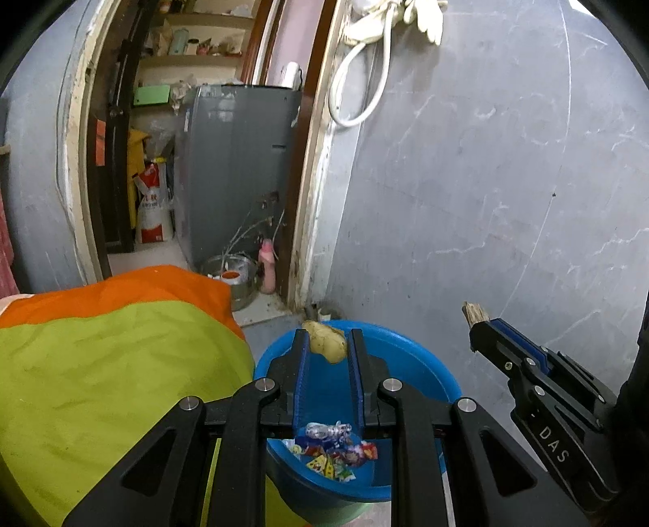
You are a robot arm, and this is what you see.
larger camera distance point [465, 326] or point [240, 142]:
point [240, 142]
point [465, 326] to point [183, 300] straight line:
0.592 m
dist point [240, 142] to point [368, 117]:
0.526 m
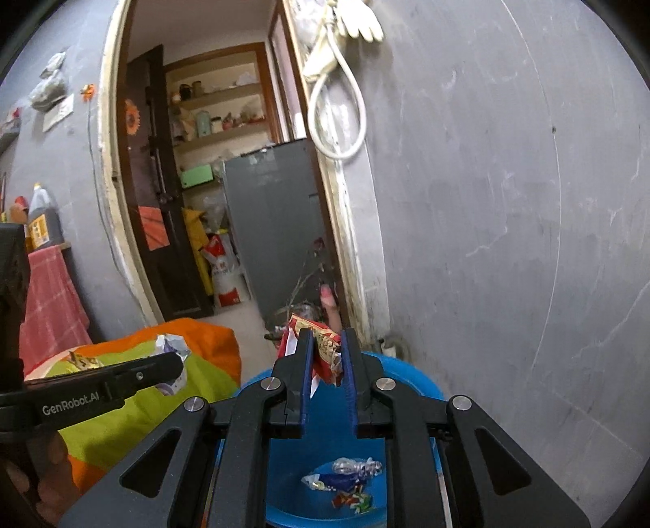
larger camera distance point [386, 289] or point [463, 299]:
point [386, 289]
point [123, 264] to point [408, 254] straight line:
0.893 m
dist point [386, 289] to point [398, 267]:
0.145 m
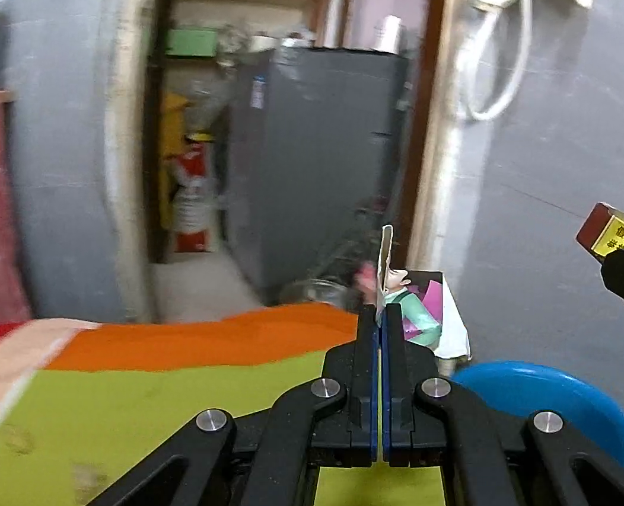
larger camera distance point [401, 368] or point [99, 142]:
point [99, 142]
point [365, 426] to point [524, 202] straight line:
0.830 m
dist point [424, 221] to point [99, 142]:
0.769 m
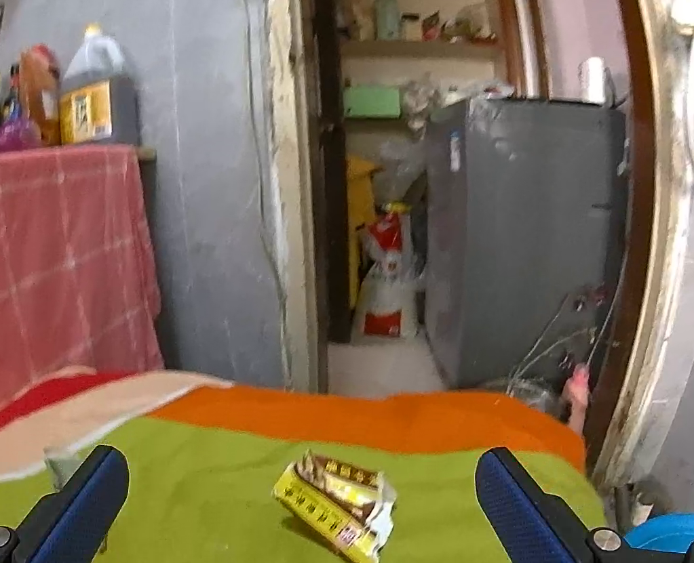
larger camera distance point [610, 427] or point [380, 557]:
point [610, 427]
point [66, 514] to point [374, 134] straight line:
1.806 m
dist point [610, 427] to point [380, 557]:
0.857 m
